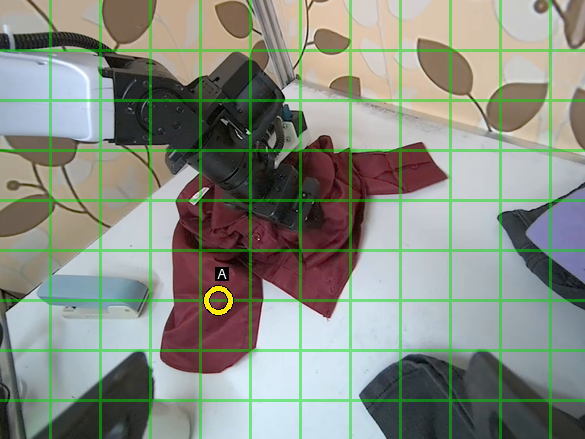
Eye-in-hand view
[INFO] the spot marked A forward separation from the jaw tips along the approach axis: 245mm
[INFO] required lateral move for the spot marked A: left
